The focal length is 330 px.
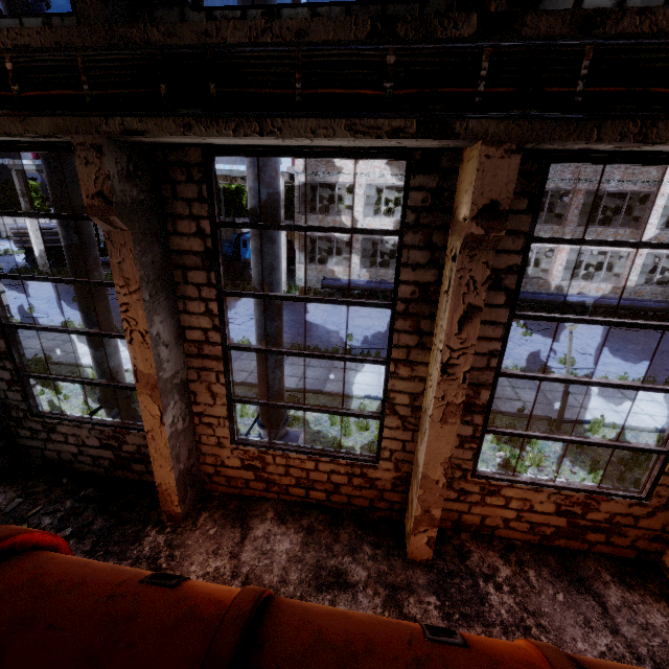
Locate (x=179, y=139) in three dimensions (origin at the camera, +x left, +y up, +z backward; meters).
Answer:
(1.84, 2.31, -3.96)

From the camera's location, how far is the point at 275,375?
23.2ft

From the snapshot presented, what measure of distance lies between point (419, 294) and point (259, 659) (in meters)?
4.40

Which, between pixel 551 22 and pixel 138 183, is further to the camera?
pixel 138 183

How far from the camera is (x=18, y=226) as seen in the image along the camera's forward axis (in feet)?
90.6

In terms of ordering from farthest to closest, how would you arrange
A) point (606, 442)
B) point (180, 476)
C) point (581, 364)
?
point (581, 364) > point (180, 476) > point (606, 442)

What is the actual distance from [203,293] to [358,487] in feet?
15.0

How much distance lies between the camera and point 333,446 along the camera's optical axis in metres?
8.95

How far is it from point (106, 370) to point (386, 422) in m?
6.46

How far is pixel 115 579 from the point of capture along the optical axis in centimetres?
358

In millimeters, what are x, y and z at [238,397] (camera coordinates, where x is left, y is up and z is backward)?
(1778, -1176, -6219)

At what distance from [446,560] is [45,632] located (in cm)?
551

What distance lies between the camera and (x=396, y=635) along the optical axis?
3.22 meters

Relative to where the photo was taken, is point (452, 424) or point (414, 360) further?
point (414, 360)

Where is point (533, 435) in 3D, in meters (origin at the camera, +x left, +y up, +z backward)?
(-3.28, -1.66, -5.51)

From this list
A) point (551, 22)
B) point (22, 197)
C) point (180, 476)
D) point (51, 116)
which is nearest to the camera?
point (551, 22)

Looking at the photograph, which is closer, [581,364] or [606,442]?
[606,442]

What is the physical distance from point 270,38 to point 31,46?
2697 mm

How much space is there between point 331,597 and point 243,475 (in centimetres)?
271

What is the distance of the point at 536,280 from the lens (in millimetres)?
22828

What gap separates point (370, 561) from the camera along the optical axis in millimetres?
5727

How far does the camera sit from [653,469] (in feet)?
18.0

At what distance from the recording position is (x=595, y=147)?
3496 millimetres
